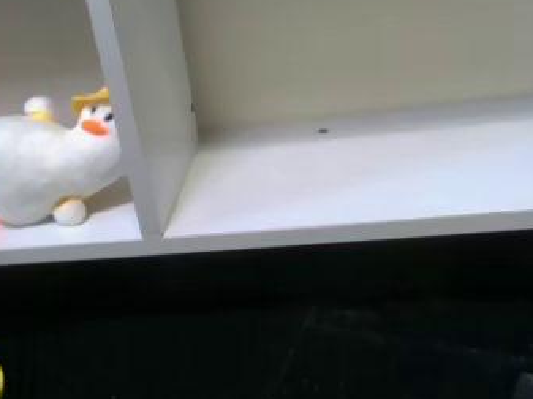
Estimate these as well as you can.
Prompt: Does the hand show up to the left of the white duck plush in the frame?
Options: No | Yes
Response: No

Prompt: Hey, if I nudge the gripper 60 centimetres forward, are the fingertips going to end up past the white duck plush?
Options: No | Yes
Response: Yes

